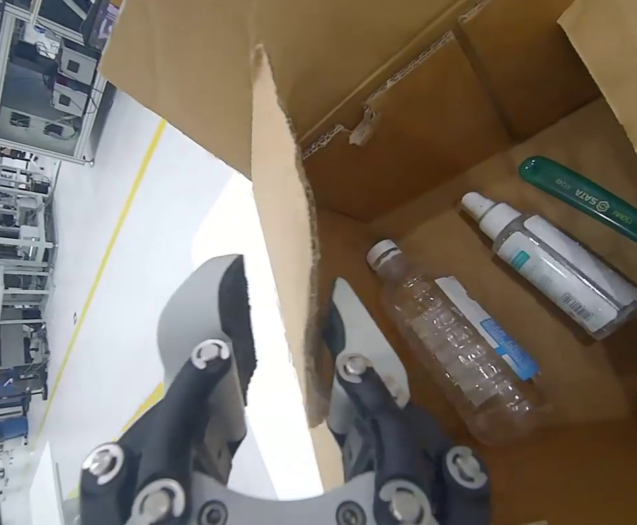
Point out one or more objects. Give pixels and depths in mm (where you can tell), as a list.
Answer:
- green-handled wrench (605, 211): 233 mm
- spray bottle (554, 272): 228 mm
- clear plastic bottle (461, 347)

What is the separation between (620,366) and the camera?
0.750 ft

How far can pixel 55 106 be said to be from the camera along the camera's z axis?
8.428ft

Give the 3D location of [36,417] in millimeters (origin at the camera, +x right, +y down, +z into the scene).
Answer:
(-4538, 2474, 4469)

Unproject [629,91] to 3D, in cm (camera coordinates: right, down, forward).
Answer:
(15.3, -8.4, 16.5)

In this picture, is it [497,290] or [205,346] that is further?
[497,290]

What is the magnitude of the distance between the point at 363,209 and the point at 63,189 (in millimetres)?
4846

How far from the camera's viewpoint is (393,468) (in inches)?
2.48

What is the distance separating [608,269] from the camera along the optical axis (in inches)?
8.50

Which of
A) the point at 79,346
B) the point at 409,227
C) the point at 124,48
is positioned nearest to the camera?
the point at 124,48

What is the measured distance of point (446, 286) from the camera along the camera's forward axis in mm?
269

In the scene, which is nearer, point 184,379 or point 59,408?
point 184,379

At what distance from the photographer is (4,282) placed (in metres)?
3.850

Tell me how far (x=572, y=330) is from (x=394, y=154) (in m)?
0.188

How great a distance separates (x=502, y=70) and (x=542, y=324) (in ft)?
0.605

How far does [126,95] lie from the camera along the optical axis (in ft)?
8.470

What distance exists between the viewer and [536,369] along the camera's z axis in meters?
0.224

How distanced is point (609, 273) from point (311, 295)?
0.691 feet
